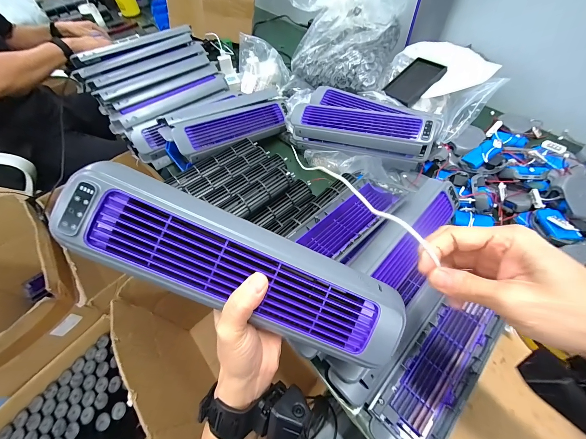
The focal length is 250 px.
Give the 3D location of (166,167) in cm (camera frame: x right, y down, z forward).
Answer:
(-31.2, -12.8, 60.9)

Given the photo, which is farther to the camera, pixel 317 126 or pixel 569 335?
pixel 317 126

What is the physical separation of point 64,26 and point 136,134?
2.640 feet

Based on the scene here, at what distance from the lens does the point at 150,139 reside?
0.57 meters

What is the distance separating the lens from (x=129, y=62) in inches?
23.40

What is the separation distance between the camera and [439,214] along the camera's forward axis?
407 millimetres

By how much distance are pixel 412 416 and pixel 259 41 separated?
2.656ft

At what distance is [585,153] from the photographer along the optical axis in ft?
1.75

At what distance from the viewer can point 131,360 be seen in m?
0.62

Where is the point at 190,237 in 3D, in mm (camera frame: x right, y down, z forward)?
(-85, 15, 207)

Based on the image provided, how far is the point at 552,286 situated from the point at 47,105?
4.374ft

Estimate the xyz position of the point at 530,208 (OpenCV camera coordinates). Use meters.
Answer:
(0.446, -0.021, 0.464)

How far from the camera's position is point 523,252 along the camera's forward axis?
17.2cm

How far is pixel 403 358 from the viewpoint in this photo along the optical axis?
1.151 feet

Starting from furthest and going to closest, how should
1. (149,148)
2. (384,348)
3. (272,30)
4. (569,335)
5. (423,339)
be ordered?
(272,30) → (149,148) → (423,339) → (384,348) → (569,335)

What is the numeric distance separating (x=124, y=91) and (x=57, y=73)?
37.7cm

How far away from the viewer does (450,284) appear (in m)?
0.20

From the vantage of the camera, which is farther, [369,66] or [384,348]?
[369,66]

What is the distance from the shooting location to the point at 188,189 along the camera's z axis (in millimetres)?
473

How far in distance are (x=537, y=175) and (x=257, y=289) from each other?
57.3 cm

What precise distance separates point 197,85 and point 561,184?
791 mm

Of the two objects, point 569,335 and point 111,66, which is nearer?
point 569,335

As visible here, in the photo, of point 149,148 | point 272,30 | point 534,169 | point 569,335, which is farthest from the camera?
point 272,30
